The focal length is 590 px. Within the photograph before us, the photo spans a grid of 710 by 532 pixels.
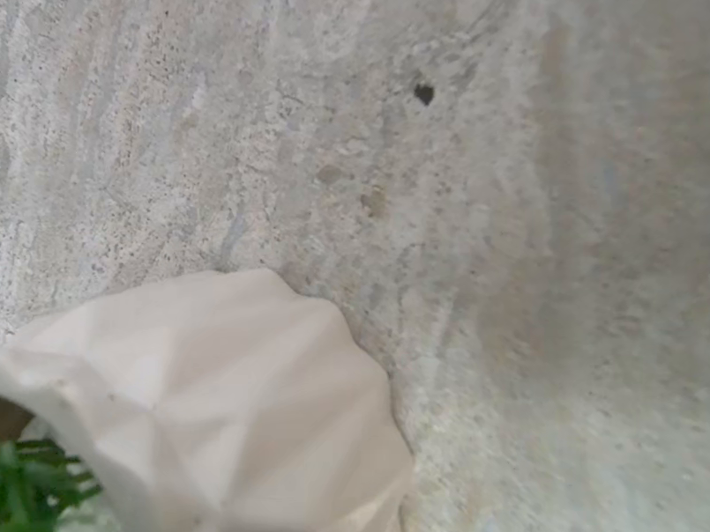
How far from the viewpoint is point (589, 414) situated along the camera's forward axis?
0.111m

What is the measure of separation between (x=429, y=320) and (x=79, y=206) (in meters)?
0.102

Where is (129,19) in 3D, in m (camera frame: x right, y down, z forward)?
(-0.058, -0.059, 0.141)

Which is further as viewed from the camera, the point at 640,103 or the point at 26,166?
the point at 26,166

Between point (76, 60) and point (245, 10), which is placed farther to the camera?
point (76, 60)

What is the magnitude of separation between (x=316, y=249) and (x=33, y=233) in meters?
0.100

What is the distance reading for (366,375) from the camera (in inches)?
4.83

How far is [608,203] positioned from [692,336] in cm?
2.3

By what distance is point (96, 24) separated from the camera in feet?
0.478

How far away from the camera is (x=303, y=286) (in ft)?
0.427

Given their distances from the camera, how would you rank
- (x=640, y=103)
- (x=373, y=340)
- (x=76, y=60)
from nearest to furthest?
(x=640, y=103) → (x=373, y=340) → (x=76, y=60)

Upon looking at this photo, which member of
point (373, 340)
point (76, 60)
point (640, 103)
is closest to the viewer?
point (640, 103)

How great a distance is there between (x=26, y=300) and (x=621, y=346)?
0.161 meters

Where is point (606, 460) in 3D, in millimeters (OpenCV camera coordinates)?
(40, 30, 111)

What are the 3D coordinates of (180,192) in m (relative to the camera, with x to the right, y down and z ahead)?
(-0.044, -0.017, 0.141)

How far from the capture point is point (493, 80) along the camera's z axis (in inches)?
4.38

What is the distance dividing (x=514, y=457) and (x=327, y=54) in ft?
0.264

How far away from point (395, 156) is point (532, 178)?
0.025m

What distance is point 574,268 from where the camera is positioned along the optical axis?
0.110 m

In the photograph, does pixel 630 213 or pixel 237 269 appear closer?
pixel 630 213

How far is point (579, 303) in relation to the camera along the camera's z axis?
11.0 centimetres

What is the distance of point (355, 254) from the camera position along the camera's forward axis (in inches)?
4.90

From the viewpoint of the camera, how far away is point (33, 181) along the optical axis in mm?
166
